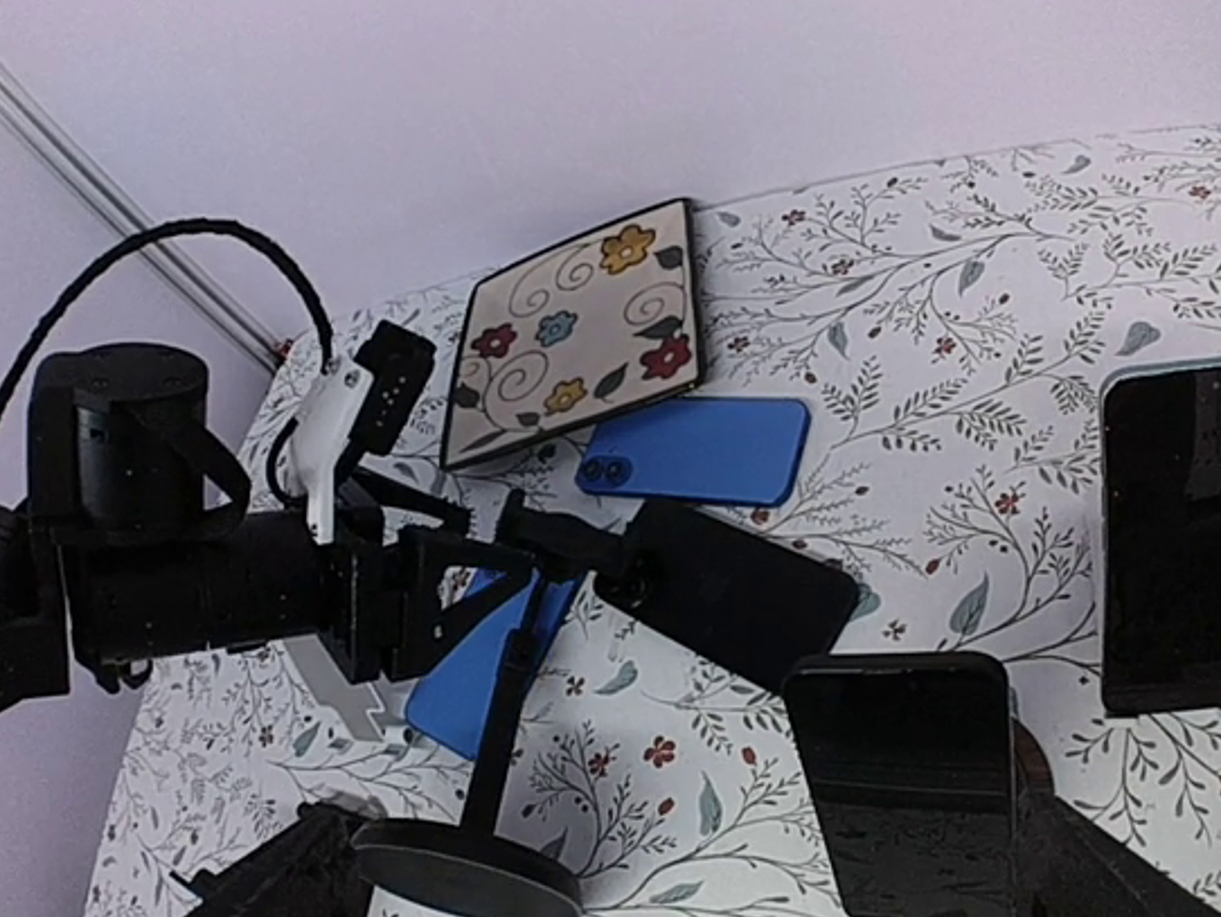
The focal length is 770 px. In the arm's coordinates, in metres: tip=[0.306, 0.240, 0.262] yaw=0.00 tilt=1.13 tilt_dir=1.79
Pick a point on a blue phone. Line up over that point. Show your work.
Blue phone: at (710, 449)
Where the gripper would land: (921, 908)
Error right in the image ~ -0.087 m
Error up in the image ~ 0.269 m
Image right, in the arm's axes = (cos(yaw), sin(yaw)) = (cos(0.00), sin(0.00)) = (1.000, 0.000)
Image up, in the arm's axes = (-sin(yaw), cos(yaw)) = (0.000, 1.000)
Move = error right * image right + error up * image up = -0.087 * (1.000, 0.000) + 0.269 * (0.000, 1.000) = (-0.087, 0.269) m
Target = tip + move = (0.306, 0.240) + (-0.087, 0.269) = (0.219, 0.509) m
Distance to move = sqrt((-0.087)**2 + 0.269**2) = 0.283 m
Lined up already (within 0.02 m)? 0.283 >= 0.02, so no
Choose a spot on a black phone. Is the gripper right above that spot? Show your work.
Black phone: at (751, 604)
Where the gripper would land: (921, 908)
Error right in the image ~ -0.070 m
Error up in the image ~ 0.164 m
Image right, in the arm's axes = (cos(yaw), sin(yaw)) = (cos(0.00), sin(0.00)) = (1.000, 0.000)
Image up, in the arm's axes = (-sin(yaw), cos(yaw)) = (0.000, 1.000)
Move = error right * image right + error up * image up = -0.070 * (1.000, 0.000) + 0.164 * (0.000, 1.000) = (-0.070, 0.164) m
Target = tip + move = (0.306, 0.240) + (-0.070, 0.164) = (0.236, 0.404) m
Distance to move = sqrt((-0.070)**2 + 0.164**2) = 0.178 m
Lined up (within 0.02 m)? 0.178 >= 0.02, so no
